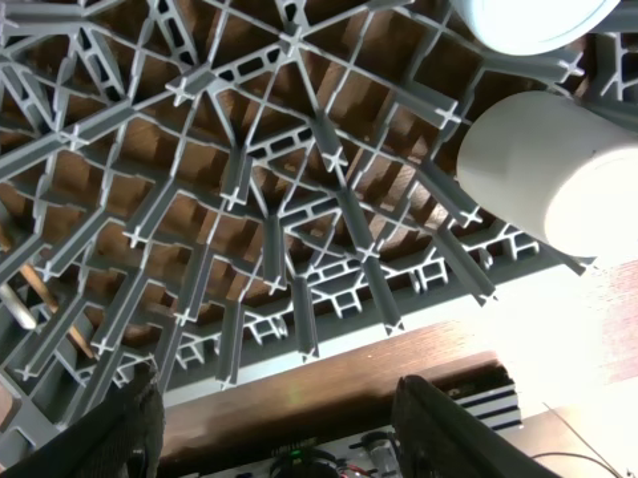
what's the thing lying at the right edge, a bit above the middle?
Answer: a white cup or mug
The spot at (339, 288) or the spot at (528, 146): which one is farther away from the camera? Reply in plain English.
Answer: the spot at (339, 288)
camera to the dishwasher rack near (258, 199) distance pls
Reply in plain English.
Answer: Close to 285 millimeters.
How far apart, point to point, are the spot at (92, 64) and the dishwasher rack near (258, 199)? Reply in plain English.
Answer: Close to 127 millimeters.
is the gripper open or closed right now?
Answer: It's open, with a wide gap between the two black fingers.
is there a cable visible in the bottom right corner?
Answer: yes, a thin dark one
